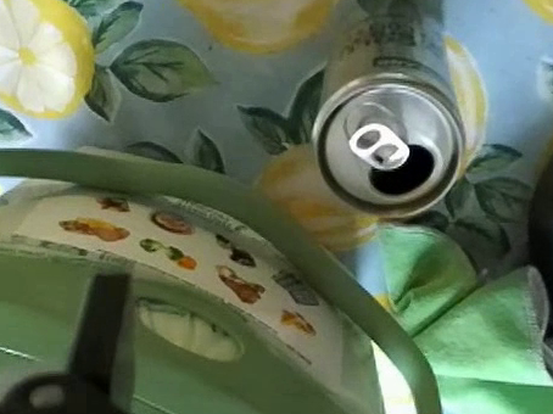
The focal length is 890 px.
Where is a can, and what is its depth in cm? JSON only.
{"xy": [390, 123], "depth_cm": 31.9}
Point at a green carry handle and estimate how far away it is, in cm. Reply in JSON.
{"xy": [124, 174], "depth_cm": 42.7}
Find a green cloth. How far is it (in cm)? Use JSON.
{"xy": [476, 324], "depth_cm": 46.4}
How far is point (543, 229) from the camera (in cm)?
46.0
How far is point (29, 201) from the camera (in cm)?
42.2
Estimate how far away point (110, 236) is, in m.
0.40
